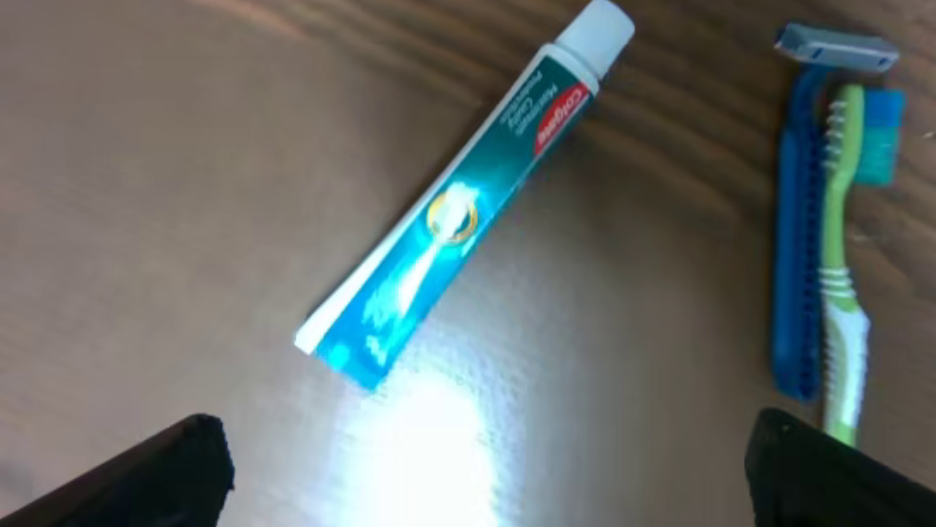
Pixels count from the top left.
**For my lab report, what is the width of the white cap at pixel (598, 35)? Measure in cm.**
It's about 1.7 cm across.

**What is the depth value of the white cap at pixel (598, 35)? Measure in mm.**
Roughly 159 mm.

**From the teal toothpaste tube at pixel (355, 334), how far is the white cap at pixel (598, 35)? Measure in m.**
Close to 0.120 m.

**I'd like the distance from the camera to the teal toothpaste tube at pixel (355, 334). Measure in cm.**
18.4 cm, roughly.

